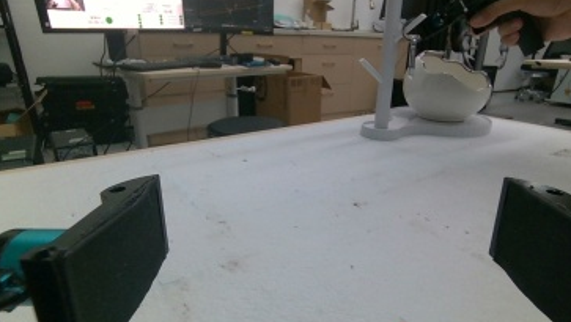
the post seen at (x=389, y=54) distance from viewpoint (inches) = 18.6
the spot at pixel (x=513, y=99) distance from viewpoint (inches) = 166.6
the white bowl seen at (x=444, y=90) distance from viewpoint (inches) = 20.2
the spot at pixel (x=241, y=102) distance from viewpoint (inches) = 93.1
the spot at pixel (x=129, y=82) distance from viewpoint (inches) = 67.4
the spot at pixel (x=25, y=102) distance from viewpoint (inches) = 90.7
